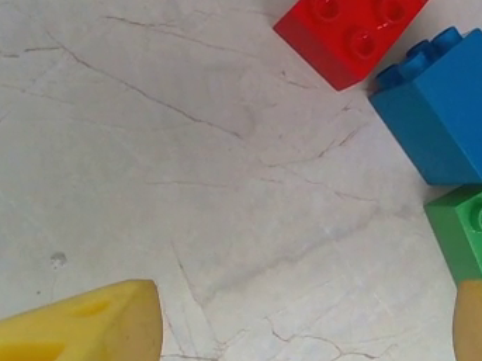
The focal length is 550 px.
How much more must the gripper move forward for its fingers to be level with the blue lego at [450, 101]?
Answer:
Approx. 8.3 centimetres.
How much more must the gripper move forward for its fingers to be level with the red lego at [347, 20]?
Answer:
Approx. 9.9 centimetres.
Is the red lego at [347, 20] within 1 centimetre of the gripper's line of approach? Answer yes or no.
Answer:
no
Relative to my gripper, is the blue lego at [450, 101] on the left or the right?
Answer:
My answer: right.
